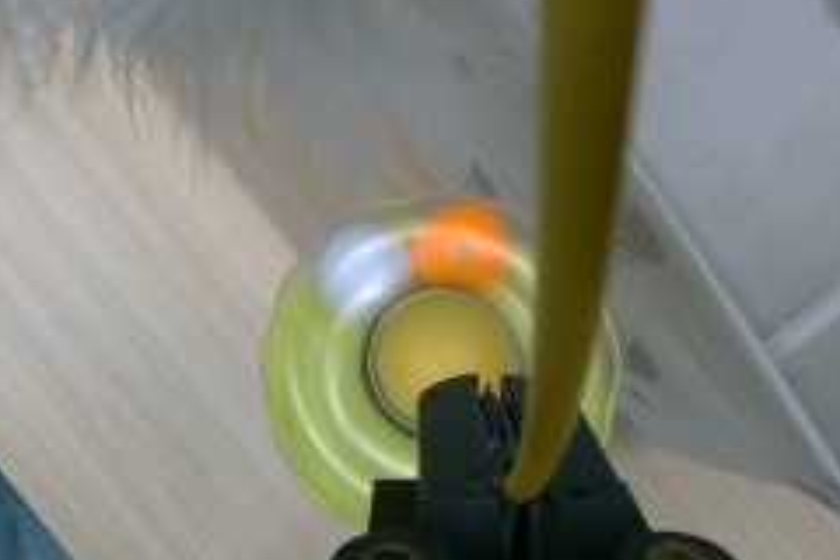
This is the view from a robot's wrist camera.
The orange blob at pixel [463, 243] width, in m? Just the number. 0.020
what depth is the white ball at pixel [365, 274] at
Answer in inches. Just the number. 6.4
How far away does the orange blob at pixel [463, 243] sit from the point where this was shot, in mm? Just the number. 162
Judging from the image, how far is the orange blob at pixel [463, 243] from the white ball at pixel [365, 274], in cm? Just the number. 2.2
